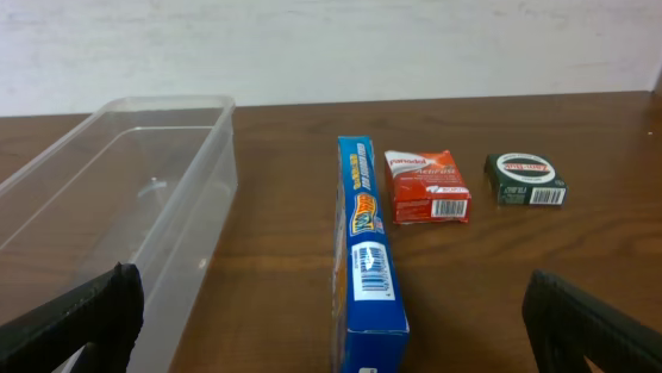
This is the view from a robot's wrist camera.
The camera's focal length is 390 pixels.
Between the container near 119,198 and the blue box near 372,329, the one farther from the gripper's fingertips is the container.
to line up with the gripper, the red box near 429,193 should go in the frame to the left.
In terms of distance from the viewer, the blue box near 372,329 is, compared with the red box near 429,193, closer.
